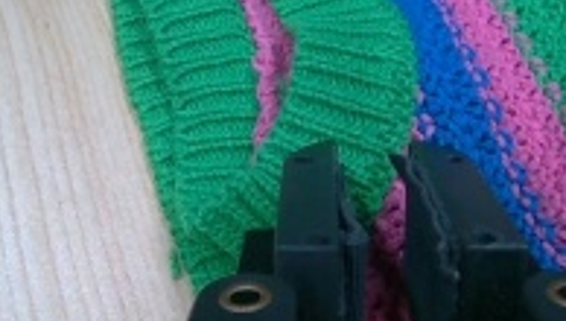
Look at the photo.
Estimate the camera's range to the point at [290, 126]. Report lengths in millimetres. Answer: approximately 102 millimetres
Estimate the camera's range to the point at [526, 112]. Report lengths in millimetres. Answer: approximately 105 millimetres
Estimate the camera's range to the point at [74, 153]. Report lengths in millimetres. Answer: approximately 133 millimetres
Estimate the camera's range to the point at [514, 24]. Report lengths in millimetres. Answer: approximately 115 millimetres
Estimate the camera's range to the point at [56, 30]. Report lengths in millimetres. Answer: approximately 147 millimetres
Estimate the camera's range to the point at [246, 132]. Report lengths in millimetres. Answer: approximately 108 millimetres
